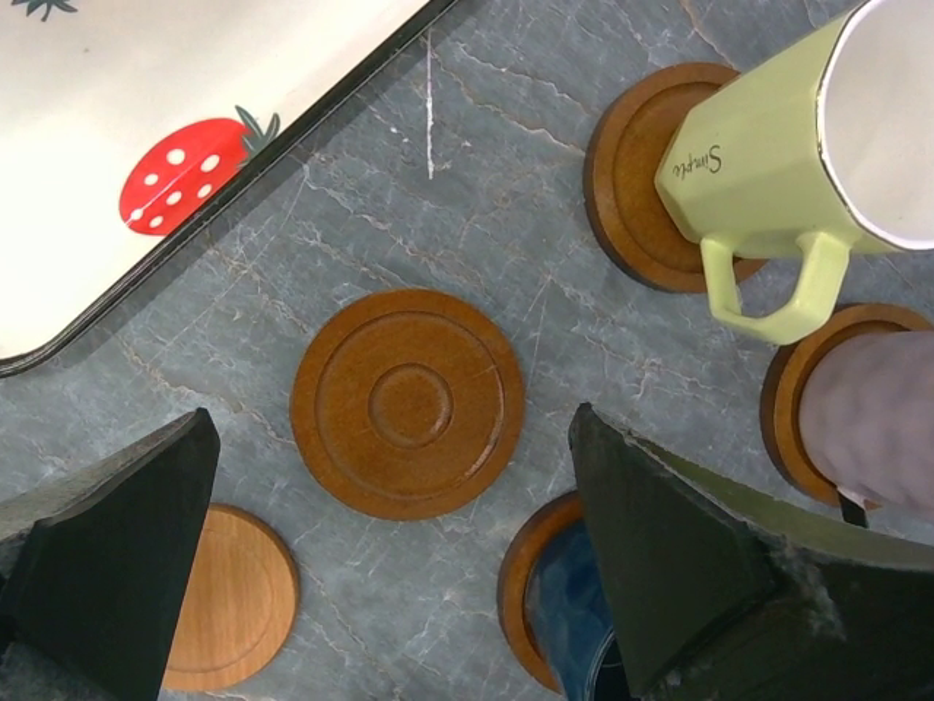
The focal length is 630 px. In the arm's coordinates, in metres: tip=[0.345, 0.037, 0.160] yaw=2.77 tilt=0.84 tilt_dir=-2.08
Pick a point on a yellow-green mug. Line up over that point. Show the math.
Yellow-green mug: pixel (847, 154)
Going straight down, the gripper lands at: (349, 371)
Error right in the picture: about 0.204 m
Error up in the picture: about 0.093 m
Picture right, in the arm's axes = (cos(yaw), sin(yaw)) = (cos(2.77), sin(2.77)) = (-0.932, 0.363)
Picture up, in the arm's axes = (-sin(yaw), cos(yaw)) = (-0.363, -0.932)
Move = error right * picture right + error up * picture up = 0.204 * (-0.932, 0.363) + 0.093 * (-0.363, -0.932) = (-0.224, -0.013) m
New position = tip + move = (0.345, 0.037) + (-0.224, -0.013) = (0.121, 0.024) m
Length of the move = sqrt((-0.224)^2 + (-0.013)^2) = 0.224 m
Lined up to begin with (within 0.02 m)? 0.224 >= 0.02, so no
